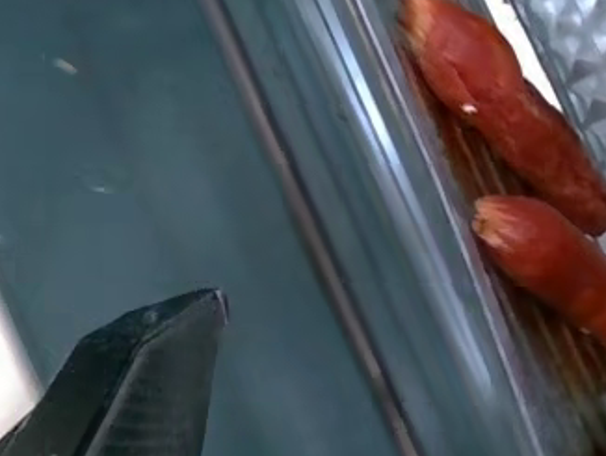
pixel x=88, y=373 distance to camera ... 0.07 m
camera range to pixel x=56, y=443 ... 0.06 m
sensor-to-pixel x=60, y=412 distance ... 0.07 m
